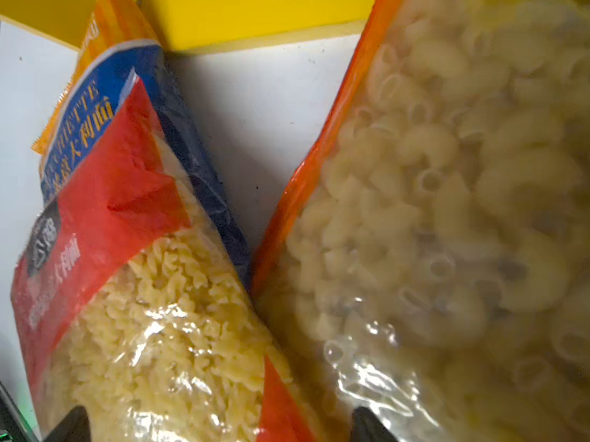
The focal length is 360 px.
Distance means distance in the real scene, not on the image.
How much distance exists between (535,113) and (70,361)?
202 mm

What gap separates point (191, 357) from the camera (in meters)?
0.134

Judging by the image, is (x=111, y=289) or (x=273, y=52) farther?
(x=273, y=52)

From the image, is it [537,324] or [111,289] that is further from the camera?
[111,289]

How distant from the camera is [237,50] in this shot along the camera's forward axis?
21.6 cm

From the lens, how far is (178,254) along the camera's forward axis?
0.476ft

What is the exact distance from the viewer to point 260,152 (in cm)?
20.5

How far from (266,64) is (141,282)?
0.436ft

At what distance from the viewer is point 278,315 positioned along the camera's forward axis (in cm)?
15.7

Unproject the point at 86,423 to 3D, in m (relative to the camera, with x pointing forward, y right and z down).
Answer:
(0.081, -0.052, 0.047)

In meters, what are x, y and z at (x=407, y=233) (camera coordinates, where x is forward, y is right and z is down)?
(0.125, 0.034, 0.004)

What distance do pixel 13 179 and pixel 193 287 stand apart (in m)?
0.402

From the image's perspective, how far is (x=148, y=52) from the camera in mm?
216

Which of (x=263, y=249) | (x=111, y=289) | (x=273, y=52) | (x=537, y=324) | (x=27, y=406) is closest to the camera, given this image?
(x=537, y=324)

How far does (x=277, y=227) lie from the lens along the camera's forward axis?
16.9 cm

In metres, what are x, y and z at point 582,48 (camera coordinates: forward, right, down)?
(0.110, 0.071, -0.042)

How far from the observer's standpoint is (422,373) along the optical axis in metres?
0.123

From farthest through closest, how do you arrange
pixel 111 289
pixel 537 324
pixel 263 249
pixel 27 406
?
1. pixel 27 406
2. pixel 263 249
3. pixel 111 289
4. pixel 537 324

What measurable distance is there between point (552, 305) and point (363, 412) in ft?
0.179

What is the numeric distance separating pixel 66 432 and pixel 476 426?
0.110 meters

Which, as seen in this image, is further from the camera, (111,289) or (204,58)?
(204,58)

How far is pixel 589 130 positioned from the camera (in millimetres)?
106
